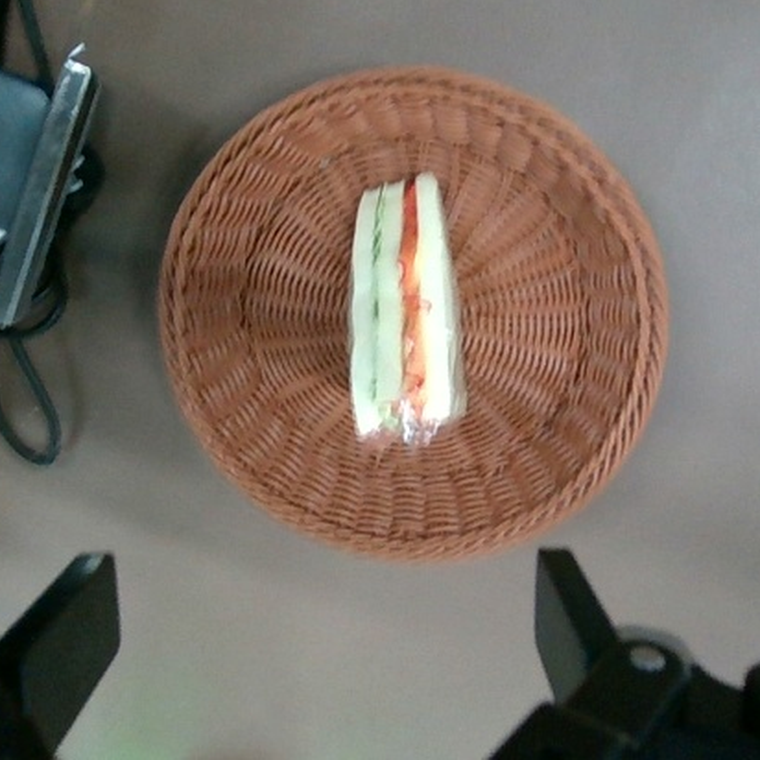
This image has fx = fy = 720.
(1) If the basket at pixel (565, 318) were pushed a little toward the left edge of the frame, would it get farther from the centre?
Solution: No.
(2) Suppose a robot must pull the basket at pixel (565, 318), not push it, so it lines up with the image centre. Which side of the basket at pixel (565, 318) should the gripper hold, right or left?
Solution: Left.
(3) If your backpack had only a little room left, which would be easier to squeeze in: the basket at pixel (565, 318) or the triangular white-bread sandwich?
Solution: The triangular white-bread sandwich.
(4) If the basket at pixel (565, 318) and the triangular white-bread sandwich were each laid flat in a case, which would need the shorter case, the basket at pixel (565, 318) or the triangular white-bread sandwich?
Solution: The triangular white-bread sandwich.
